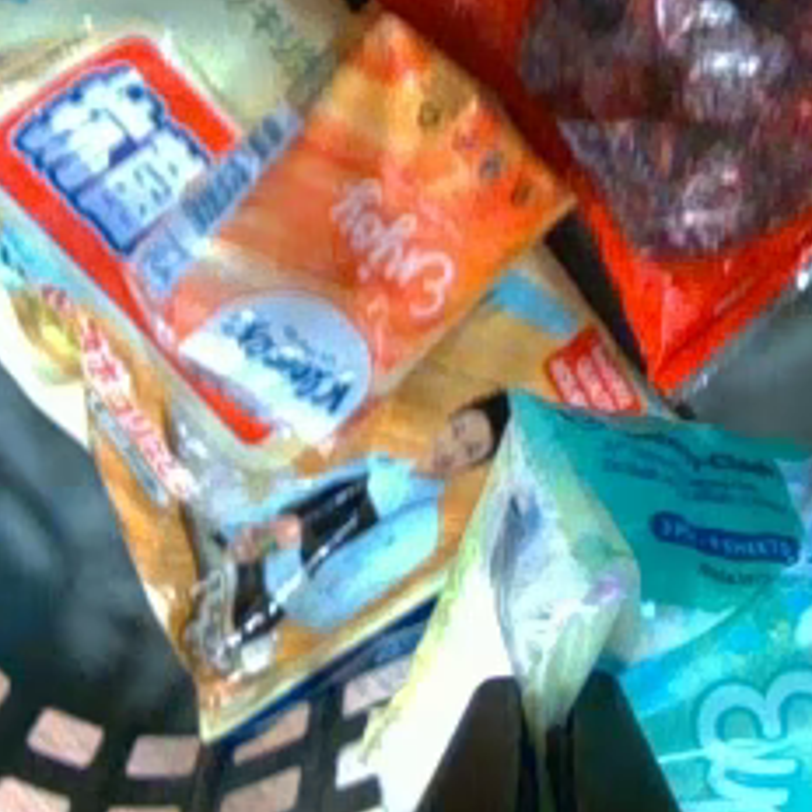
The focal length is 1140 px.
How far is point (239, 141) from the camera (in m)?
0.216
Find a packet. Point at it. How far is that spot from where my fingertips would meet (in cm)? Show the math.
Where the fingertips would meet: pixel (548, 736), depth ≈ 9.5 cm
Packet: pixel (288, 565), depth ≈ 25.1 cm
Forward = object depth - fingertip depth = 25.1 - 9.5 = 15.6 cm
Right of the fingertips ≈ -5.9 cm
Down from the fingertips ≈ 1.7 cm
Straight-line distance = sqrt(forward^2 + right^2 + down^2) = sqrt(15.6^2 + (-5.9)^2 + 1.7^2) = 16.8 cm
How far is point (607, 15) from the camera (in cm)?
22.4
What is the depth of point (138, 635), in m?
0.297
